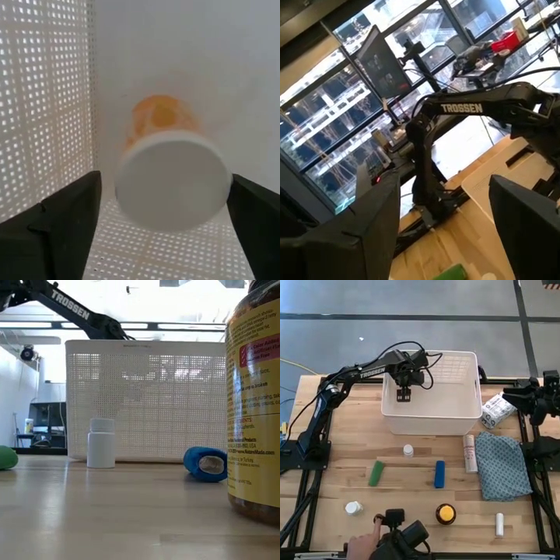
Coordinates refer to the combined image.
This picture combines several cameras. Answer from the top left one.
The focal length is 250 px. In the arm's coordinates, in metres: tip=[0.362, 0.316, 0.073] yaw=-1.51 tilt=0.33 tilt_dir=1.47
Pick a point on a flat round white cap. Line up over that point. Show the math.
Flat round white cap: at (171, 178)
Where the gripper would land: (168, 185)
Error right in the picture ≈ 0.005 m
Error up in the picture ≈ 0.010 m
Picture right, in the arm's axes = (cos(yaw), sin(yaw)) = (cos(-1.51), sin(-1.51)) = (0.061, -0.998)
Picture up, in the arm's axes = (-sin(yaw), cos(yaw)) = (0.998, 0.061)
Move = error right × picture right + error up × picture up = 0.005 × (0.061, -0.998) + 0.010 × (0.998, 0.061) = (0.010, -0.004) m
Goal = tip + move = (0.362, 0.316) + (0.010, -0.004) = (0.372, 0.312) m
Distance to move = √(0.010² + (-0.004)²) = 0.011 m
Lined up before moving (within 0.02 m)? 0.011 < 0.02, so yes
